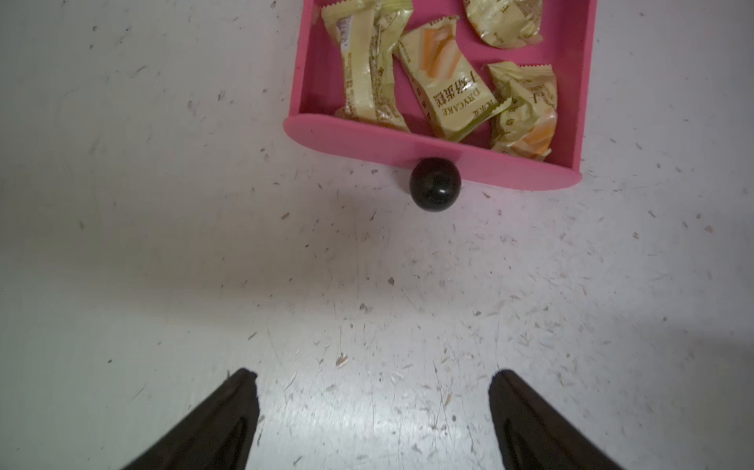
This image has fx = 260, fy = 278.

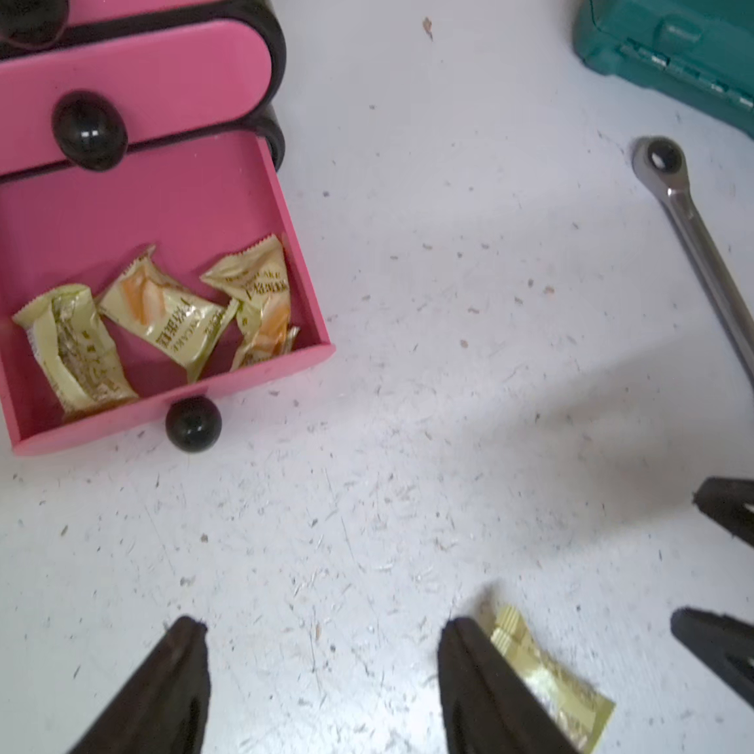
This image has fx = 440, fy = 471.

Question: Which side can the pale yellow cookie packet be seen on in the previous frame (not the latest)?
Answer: right

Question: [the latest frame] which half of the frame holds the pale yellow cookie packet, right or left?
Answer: left

